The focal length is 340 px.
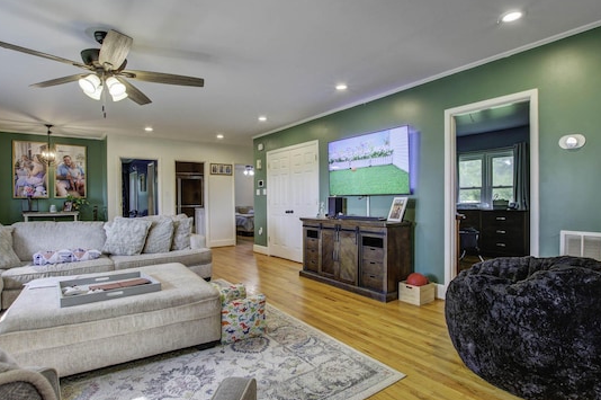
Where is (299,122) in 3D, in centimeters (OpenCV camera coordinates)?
(-1, -135, 600)

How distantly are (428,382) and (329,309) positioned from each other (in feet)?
4.79

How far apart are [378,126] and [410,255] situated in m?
1.72

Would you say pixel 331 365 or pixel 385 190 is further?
pixel 385 190

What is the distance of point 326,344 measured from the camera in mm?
2600

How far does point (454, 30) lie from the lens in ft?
9.15

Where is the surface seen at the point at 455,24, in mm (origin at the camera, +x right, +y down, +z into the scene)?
(1210, -1371, 2679)

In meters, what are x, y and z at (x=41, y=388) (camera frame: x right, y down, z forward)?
(-0.36, 0.26, 0.48)

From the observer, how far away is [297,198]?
607cm

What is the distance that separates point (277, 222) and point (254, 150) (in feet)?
5.81

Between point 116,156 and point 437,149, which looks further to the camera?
point 116,156

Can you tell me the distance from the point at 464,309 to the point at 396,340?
735 mm

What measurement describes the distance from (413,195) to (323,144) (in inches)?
75.2

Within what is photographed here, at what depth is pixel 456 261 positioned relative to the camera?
376cm

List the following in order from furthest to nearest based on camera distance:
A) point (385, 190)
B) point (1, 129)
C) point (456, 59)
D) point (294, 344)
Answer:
point (1, 129), point (385, 190), point (456, 59), point (294, 344)

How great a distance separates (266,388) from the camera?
6.60 ft

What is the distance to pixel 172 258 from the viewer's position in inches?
165

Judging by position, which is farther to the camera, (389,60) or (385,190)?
(385,190)

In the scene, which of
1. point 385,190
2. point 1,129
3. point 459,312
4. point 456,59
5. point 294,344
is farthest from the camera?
point 1,129

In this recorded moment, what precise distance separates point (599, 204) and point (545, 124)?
79 centimetres

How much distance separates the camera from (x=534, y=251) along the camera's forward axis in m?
3.02

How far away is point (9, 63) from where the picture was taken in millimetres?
3435

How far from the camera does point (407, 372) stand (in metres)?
2.19
